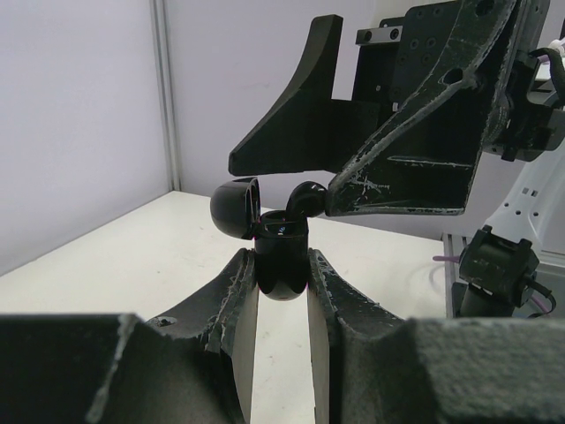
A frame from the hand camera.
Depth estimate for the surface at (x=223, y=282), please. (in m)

That's 0.103 m.

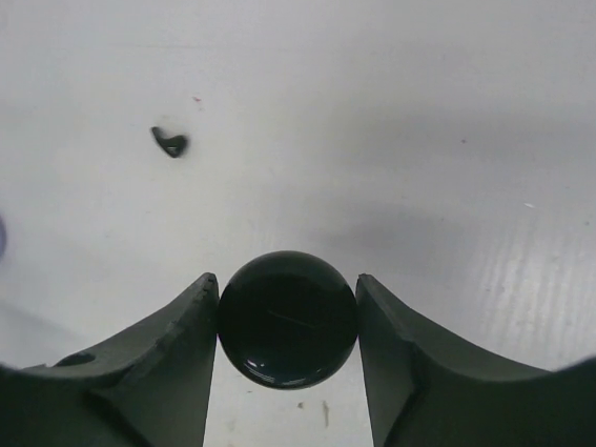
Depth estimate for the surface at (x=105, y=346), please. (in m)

That's 0.083 m.

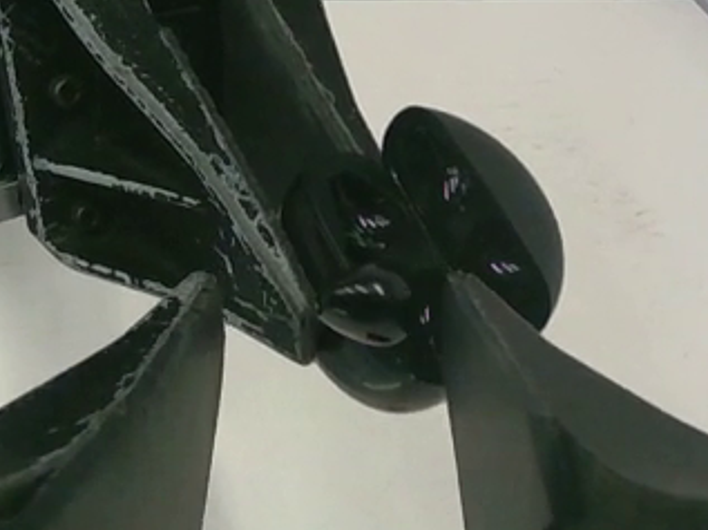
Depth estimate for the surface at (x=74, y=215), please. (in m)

That's 0.199 m.

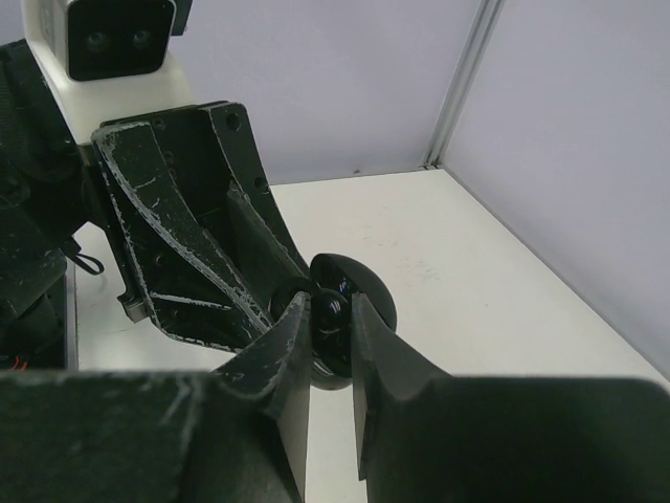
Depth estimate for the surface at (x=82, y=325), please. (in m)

That's 0.456 m.

